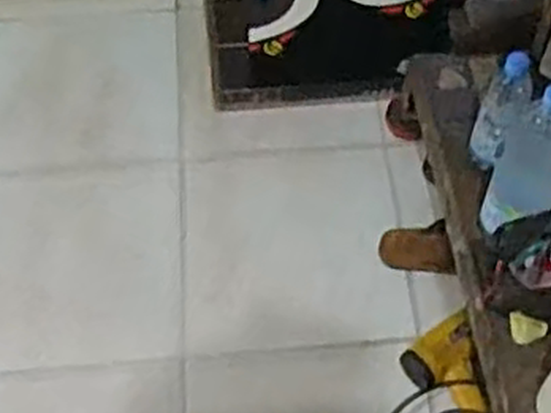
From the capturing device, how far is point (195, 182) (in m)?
1.74

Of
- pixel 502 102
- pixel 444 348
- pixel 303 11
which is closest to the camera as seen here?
pixel 502 102

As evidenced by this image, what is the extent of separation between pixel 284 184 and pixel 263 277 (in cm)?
20.8

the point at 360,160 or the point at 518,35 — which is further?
the point at 360,160

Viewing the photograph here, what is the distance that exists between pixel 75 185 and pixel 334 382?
59.0cm

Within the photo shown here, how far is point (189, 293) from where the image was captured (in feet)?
5.35

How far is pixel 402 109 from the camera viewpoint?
1.75 metres

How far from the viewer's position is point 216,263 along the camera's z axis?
167.6cm

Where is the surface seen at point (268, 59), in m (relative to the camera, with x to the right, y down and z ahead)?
(-0.014, -0.291, 1.742)

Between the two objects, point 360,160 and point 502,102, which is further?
point 360,160

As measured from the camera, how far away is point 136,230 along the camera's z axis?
1.66 metres

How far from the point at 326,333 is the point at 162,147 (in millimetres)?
485

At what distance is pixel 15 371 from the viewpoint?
5.009 ft

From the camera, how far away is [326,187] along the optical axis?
1.76 m

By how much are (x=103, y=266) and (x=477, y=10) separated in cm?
79.9

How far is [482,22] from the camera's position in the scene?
1.49m

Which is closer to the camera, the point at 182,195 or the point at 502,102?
the point at 502,102

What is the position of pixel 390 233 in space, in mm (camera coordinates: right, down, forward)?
(213, 50, 1641)

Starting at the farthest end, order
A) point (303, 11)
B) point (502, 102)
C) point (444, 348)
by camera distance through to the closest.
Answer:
point (303, 11), point (444, 348), point (502, 102)

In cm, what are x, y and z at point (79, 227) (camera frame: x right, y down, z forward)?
(-35.4, 3.7, 162.1)

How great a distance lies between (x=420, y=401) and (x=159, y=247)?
1.799 ft

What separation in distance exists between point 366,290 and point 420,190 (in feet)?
0.79

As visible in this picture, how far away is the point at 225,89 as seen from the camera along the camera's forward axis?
1.78 metres
